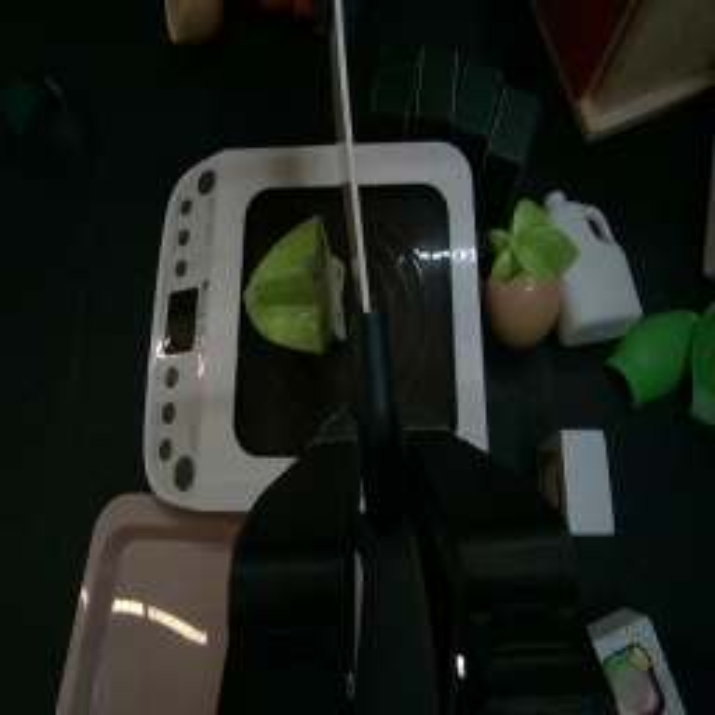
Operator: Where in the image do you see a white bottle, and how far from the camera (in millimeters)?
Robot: [573, 266], 231 mm
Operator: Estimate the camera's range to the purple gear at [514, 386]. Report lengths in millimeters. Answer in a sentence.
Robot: I can't see the purple gear here.
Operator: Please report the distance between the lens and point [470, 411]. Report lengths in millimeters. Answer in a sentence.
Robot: The depth is 212 mm.
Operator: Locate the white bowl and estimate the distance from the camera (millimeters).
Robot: I can't see the white bowl here.
